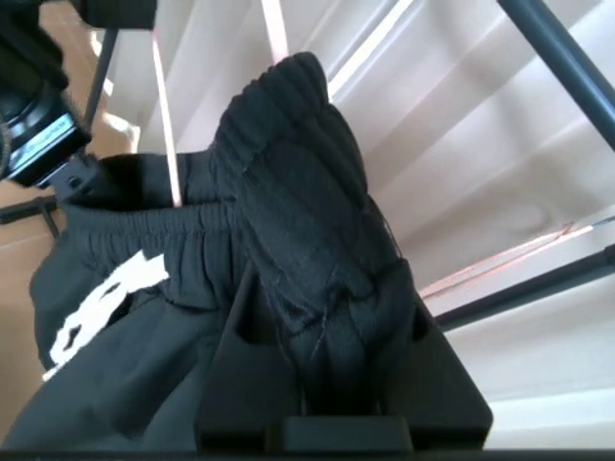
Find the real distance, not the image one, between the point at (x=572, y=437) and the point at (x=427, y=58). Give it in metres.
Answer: They're about 0.665 metres apart.
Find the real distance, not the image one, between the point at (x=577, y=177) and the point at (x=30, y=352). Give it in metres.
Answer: They're about 1.243 metres apart.
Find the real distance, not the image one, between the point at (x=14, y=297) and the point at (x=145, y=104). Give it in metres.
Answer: They're about 0.725 metres apart.
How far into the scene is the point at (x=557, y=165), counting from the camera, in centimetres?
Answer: The depth is 57.7 centimetres.
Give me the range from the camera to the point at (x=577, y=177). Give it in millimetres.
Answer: About 562 millimetres from the camera.
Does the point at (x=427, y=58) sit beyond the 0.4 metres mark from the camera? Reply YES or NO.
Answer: YES
